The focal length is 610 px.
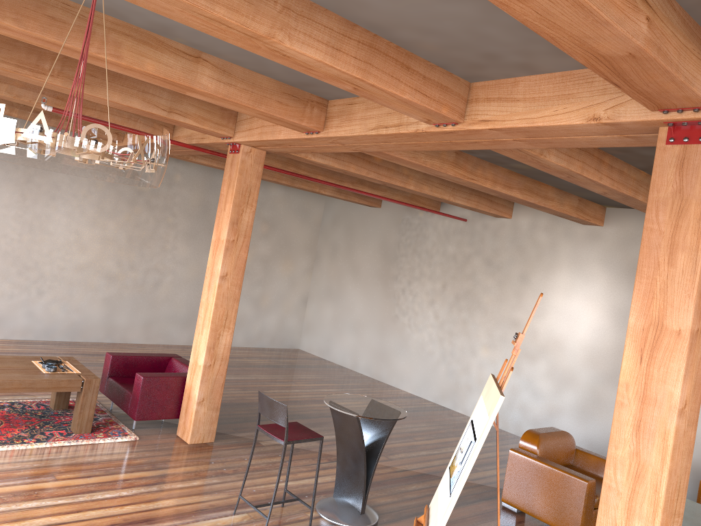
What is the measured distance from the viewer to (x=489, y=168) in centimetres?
650

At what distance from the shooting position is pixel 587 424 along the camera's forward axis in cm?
801

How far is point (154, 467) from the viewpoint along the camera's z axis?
539 cm

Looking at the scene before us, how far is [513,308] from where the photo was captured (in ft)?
29.8

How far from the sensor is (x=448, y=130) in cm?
400

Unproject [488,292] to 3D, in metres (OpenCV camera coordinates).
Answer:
(2.16, 0.89, 9.48)

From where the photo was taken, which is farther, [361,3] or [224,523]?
[224,523]

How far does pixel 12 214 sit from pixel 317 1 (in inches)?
308

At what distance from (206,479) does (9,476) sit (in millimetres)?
1540

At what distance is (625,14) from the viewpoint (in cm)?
216

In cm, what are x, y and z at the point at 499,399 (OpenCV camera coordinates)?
(80, 88, 326)

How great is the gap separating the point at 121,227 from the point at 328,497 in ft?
21.4

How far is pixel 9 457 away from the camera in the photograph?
16.7 feet

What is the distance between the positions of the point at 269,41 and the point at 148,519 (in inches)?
140

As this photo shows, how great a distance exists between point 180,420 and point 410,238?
5.72 metres

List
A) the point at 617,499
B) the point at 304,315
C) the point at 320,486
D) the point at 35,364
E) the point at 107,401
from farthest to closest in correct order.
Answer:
the point at 304,315 > the point at 107,401 > the point at 35,364 > the point at 320,486 > the point at 617,499

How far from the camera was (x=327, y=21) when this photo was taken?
10.3 ft

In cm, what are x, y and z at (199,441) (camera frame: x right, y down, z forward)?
(-154, 210, 617)

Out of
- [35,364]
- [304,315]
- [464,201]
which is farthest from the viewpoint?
[304,315]

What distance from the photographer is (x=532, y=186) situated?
7048mm

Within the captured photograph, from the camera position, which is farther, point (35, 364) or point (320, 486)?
point (35, 364)

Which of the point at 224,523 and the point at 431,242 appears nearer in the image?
the point at 224,523

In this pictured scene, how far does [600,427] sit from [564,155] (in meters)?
4.72
